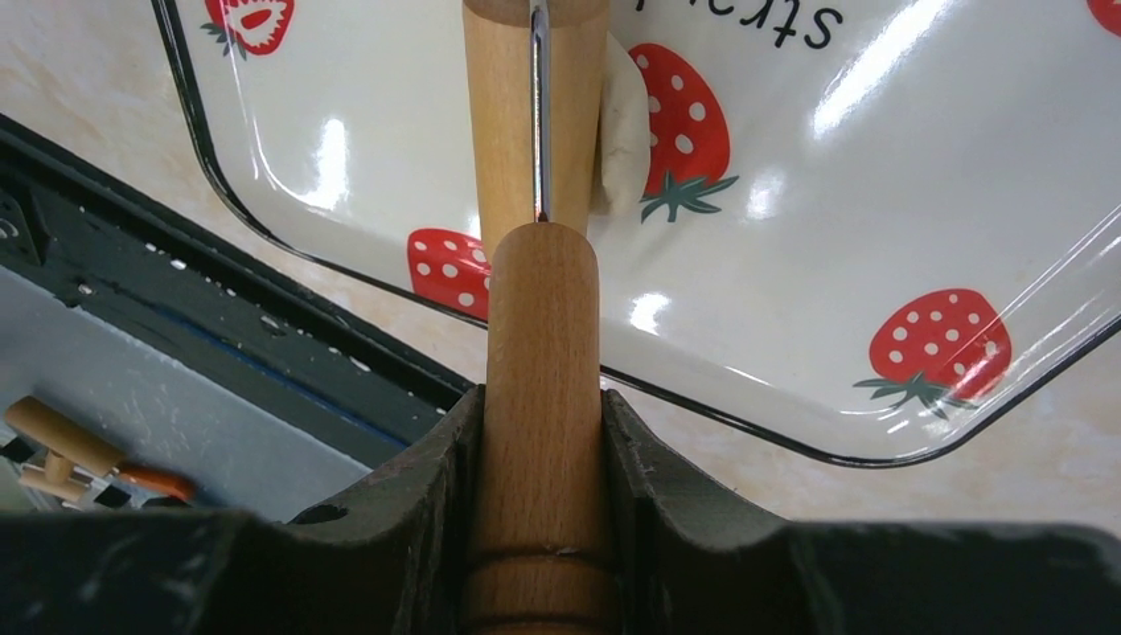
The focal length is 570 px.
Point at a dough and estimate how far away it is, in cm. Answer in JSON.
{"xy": [624, 106], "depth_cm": 17.6}
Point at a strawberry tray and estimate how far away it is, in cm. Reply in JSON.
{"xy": [862, 258], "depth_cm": 20.8}
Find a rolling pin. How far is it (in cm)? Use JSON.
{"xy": [538, 588], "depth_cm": 9.3}
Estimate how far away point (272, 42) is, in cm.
22.2
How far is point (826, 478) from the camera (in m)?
0.30
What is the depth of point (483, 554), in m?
0.10
